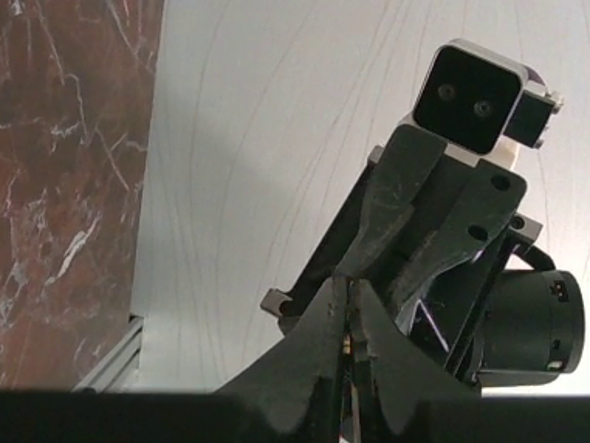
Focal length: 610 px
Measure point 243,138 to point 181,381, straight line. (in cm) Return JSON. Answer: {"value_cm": 34.5}
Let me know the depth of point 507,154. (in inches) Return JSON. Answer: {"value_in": 10.5}
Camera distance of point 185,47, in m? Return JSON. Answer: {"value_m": 0.760}
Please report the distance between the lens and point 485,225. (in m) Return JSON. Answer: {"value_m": 0.216}
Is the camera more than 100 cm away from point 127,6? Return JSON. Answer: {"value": false}
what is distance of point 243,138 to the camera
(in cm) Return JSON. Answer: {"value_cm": 78.8}
